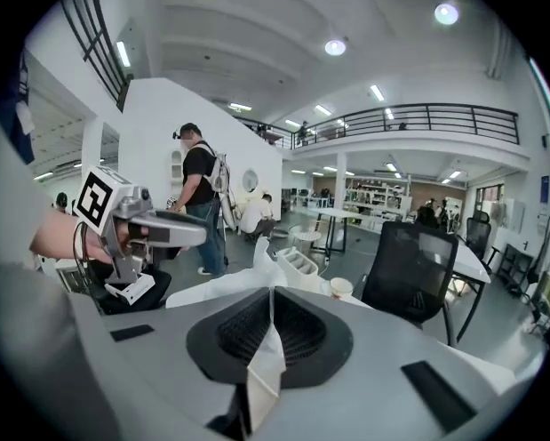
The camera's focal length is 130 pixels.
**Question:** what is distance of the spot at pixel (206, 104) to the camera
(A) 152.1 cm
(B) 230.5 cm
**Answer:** B

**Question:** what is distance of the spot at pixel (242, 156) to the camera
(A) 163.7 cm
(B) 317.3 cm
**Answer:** B

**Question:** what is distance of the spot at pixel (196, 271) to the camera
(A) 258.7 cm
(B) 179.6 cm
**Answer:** B

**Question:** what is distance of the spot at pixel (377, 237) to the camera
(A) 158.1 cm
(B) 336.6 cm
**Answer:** B

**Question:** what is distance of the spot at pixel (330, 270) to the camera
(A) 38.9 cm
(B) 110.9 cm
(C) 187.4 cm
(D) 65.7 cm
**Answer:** C

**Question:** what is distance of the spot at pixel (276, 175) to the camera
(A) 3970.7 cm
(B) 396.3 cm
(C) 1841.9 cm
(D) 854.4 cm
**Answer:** B

